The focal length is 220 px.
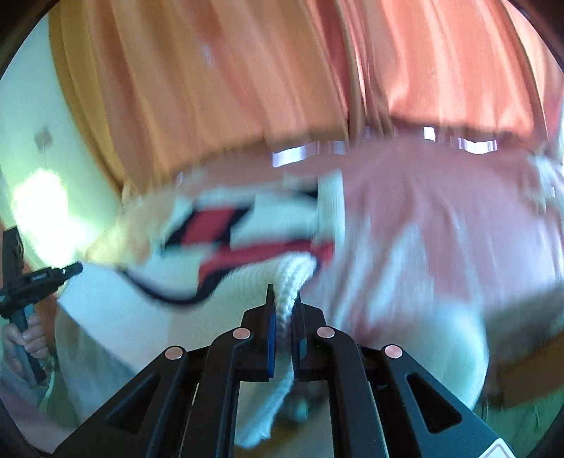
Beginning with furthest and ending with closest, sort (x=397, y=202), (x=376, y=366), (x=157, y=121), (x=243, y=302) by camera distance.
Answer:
(x=157, y=121)
(x=397, y=202)
(x=243, y=302)
(x=376, y=366)

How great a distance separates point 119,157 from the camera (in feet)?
2.00

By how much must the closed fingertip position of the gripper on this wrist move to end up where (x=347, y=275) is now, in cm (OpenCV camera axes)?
(10.1, 2.5, 19.9)

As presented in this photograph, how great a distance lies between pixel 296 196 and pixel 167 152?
571 millimetres

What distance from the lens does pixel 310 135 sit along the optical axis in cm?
63.6

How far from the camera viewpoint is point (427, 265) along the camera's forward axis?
29.0 cm

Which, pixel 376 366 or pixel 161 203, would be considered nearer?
pixel 376 366

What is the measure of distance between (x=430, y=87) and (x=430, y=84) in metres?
0.01

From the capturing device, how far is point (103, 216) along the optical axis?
0.78m

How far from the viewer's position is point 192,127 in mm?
646

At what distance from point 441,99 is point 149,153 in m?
1.03

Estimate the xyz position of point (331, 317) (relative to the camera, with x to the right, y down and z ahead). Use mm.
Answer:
(69, 114, 288)

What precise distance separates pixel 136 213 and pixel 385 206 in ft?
3.04

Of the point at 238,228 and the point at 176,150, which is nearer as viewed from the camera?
the point at 238,228

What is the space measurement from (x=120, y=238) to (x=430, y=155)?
1115 mm

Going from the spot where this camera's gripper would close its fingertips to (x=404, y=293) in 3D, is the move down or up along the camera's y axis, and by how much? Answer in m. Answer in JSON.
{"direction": "down", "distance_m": 0.047}

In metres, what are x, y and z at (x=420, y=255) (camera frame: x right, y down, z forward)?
(0.228, 0.032, 0.306)

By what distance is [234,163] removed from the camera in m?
0.79

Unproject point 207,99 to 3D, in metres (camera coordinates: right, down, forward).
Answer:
(-0.238, -0.435, 0.566)

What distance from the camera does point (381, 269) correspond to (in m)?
0.32

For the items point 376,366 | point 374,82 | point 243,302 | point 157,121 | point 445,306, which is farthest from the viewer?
point 157,121

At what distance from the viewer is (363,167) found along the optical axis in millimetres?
524

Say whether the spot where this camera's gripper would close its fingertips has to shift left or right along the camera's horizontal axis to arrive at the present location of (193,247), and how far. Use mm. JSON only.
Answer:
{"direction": "left", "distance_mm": 189}

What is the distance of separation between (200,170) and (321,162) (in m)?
0.49

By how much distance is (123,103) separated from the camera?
1.610 feet

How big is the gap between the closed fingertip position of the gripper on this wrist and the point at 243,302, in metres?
0.05

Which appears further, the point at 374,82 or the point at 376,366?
the point at 374,82
